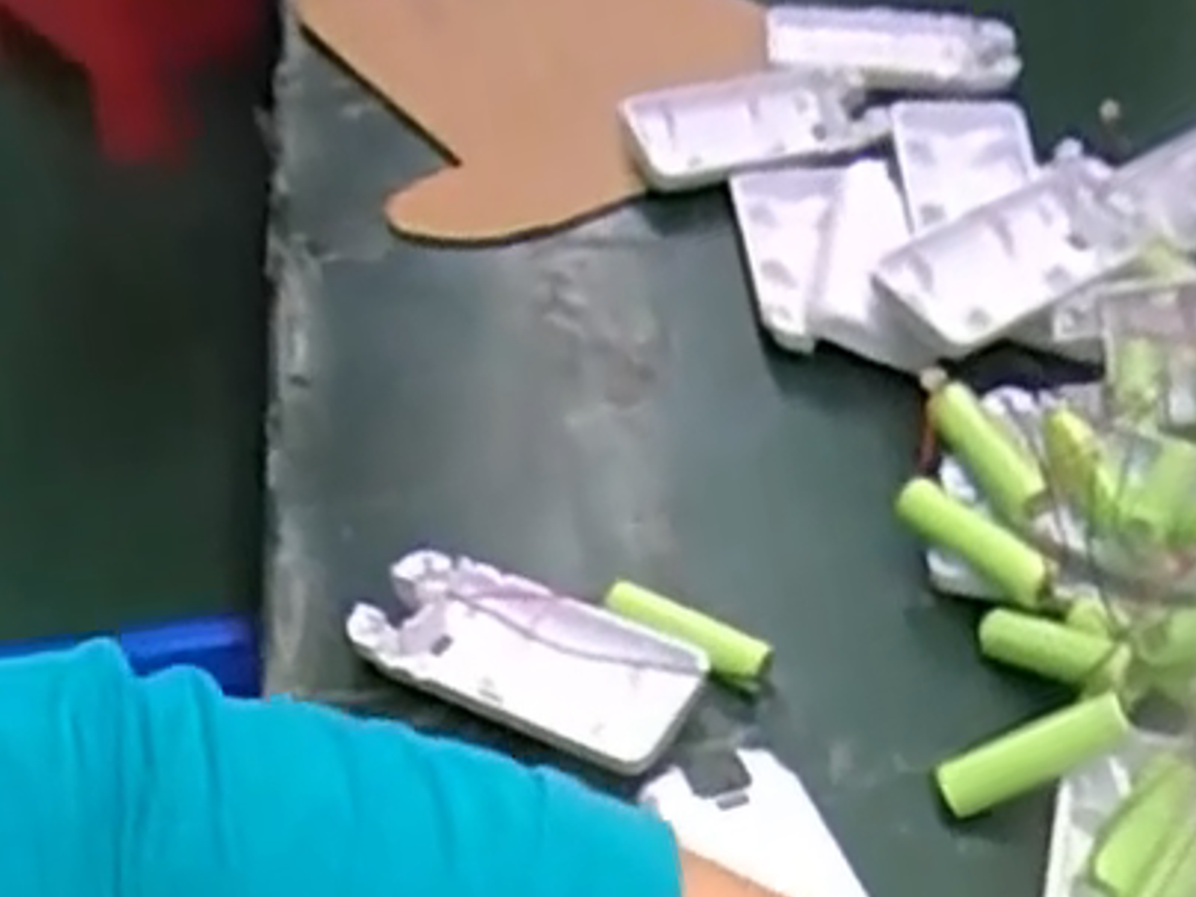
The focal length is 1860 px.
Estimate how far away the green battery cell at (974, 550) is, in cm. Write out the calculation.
Edges: (899, 490), (1050, 598)
Actual size ~ 5.1 cm
Size in the image = sqrt((1050 - 899)**2 + (598 - 490)**2) = 186 px
Distance from the camera = focal length * actual size / size in the image = 1860 * 5.1 / 186 = 51.0 cm
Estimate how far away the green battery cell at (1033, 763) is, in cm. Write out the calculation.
Edges: (939, 798), (1126, 714)
Actual size ~ 5.1 cm
Size in the image = sqrt((1126 - 939)**2 + (798 - 714)**2) = 205 px
Distance from the camera = focal length * actual size / size in the image = 1860 * 5.1 / 205 = 46.3 cm
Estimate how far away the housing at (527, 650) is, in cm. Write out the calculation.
Edges: (354, 605), (675, 741)
Actual size ~ 9.4 cm
Size in the image = sqrt((675 - 354)**2 + (741 - 605)**2) = 349 px
Distance from the camera = focal length * actual size / size in the image = 1860 * 9.4 / 349 = 50.1 cm
